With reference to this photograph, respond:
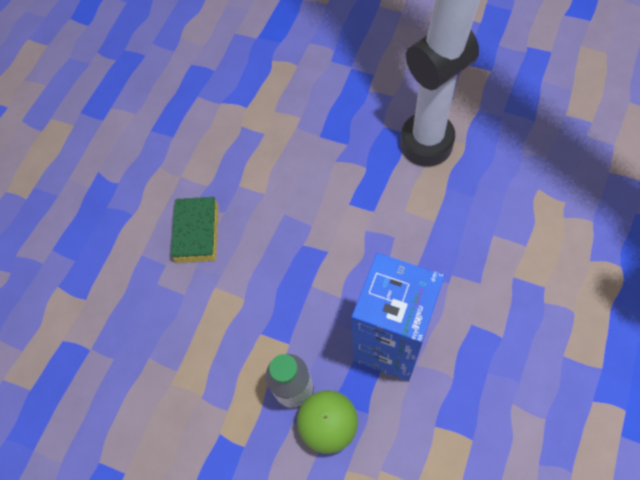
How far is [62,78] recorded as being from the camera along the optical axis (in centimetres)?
102.4

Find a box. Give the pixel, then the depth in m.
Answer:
(394, 315), 0.623 m

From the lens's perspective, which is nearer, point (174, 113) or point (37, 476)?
point (37, 476)

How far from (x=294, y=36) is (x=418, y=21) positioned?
0.681 feet

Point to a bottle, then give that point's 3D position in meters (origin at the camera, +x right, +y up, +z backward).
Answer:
[289,380], at (-0.033, -0.153, -0.674)

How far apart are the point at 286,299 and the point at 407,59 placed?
34.8cm

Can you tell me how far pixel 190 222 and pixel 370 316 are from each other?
1.158ft

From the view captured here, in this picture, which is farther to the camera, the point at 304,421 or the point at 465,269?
the point at 465,269

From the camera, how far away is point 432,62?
0.713 meters

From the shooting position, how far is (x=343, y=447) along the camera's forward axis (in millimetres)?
720

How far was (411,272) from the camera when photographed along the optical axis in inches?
25.23

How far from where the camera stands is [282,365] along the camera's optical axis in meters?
0.677

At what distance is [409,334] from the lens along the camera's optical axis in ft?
2.015

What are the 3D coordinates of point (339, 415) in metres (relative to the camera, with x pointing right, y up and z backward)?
(0.022, -0.202, -0.711)

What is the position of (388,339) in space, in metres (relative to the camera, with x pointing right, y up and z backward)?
(0.072, -0.104, -0.648)

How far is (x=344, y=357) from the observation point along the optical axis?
0.804m

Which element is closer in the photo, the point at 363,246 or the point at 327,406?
the point at 327,406

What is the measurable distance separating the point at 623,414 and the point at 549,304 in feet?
0.515

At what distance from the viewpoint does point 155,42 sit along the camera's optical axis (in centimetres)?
104.4
